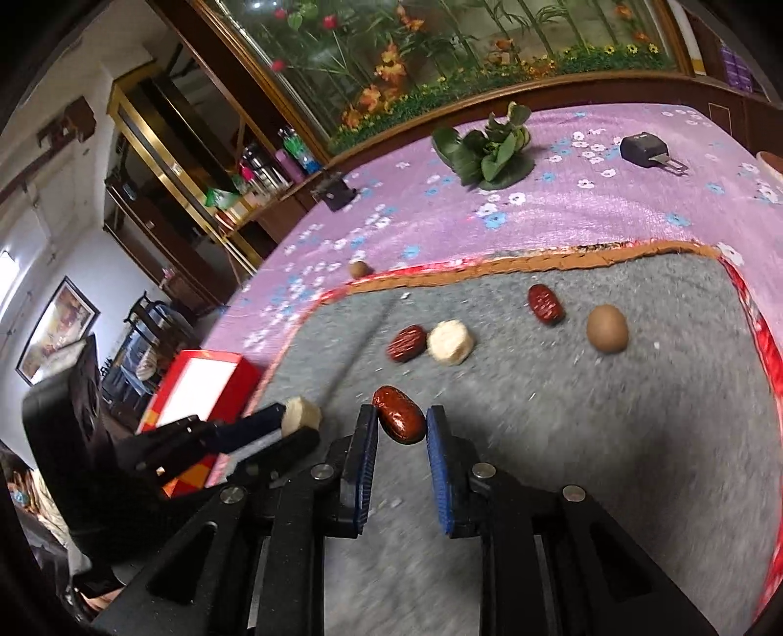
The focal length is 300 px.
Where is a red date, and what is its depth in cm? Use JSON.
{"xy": [398, 414], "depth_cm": 11.7}
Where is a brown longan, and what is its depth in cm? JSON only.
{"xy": [607, 328], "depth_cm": 12.3}
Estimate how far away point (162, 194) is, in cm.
314.4
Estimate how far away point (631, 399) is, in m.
0.113
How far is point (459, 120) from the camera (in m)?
0.986
